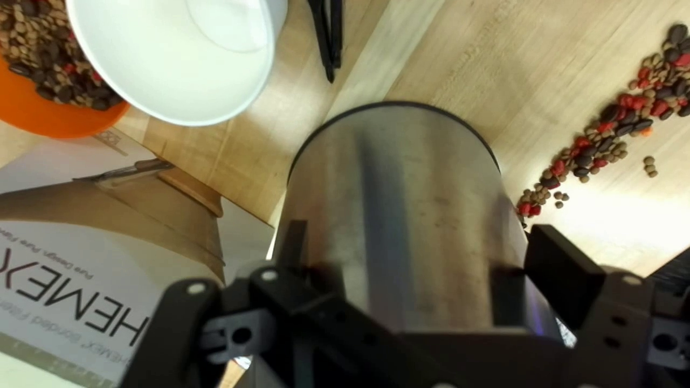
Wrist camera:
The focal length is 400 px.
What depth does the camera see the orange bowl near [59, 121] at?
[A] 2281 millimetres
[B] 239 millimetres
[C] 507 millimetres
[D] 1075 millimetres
B
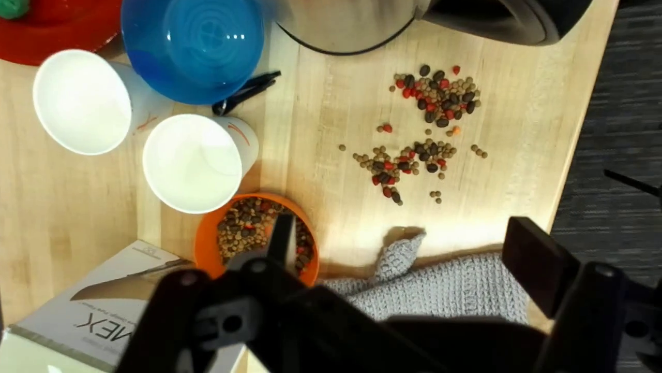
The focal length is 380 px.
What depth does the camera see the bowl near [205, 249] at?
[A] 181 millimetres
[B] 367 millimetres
B
